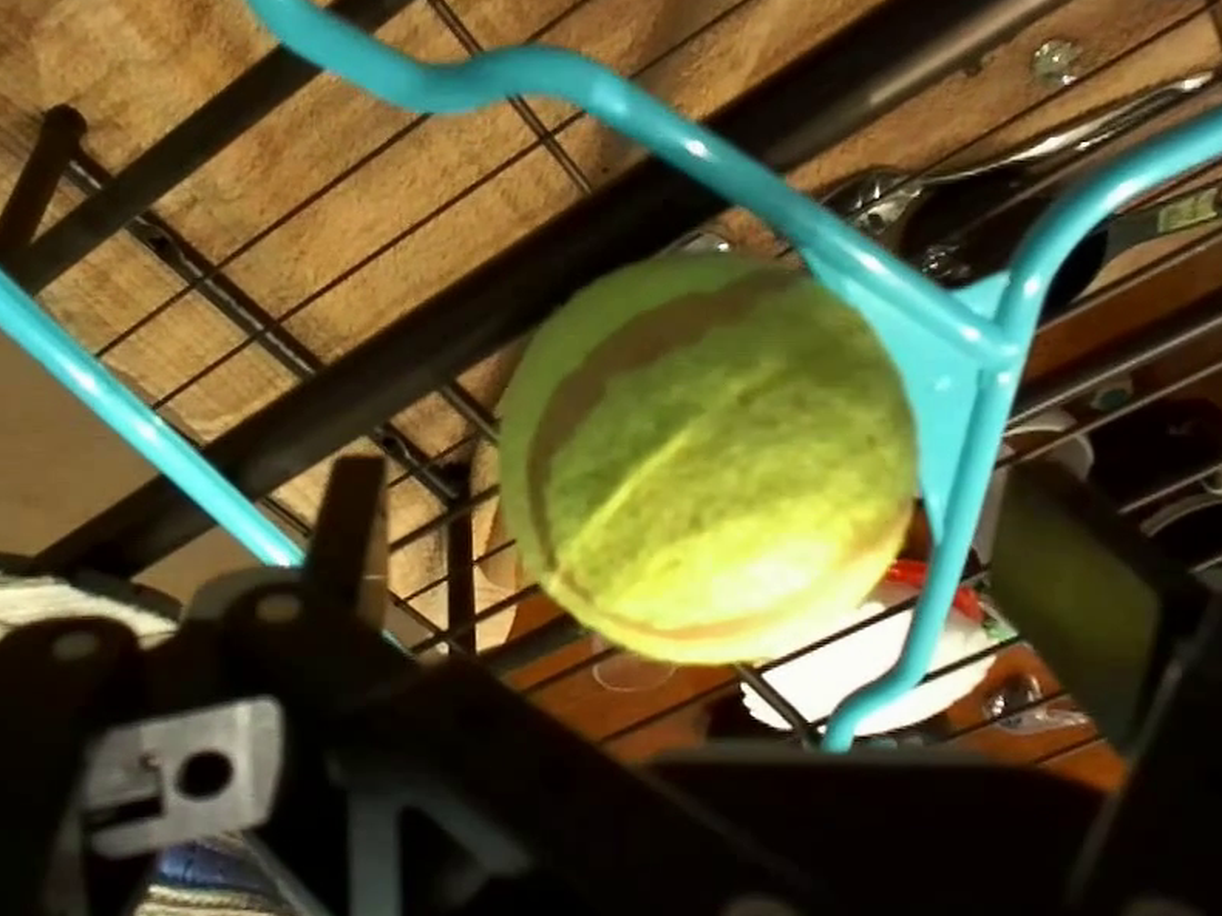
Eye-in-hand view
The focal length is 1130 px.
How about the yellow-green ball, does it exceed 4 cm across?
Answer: Yes.
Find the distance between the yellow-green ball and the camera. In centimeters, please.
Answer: About 15.3 cm.
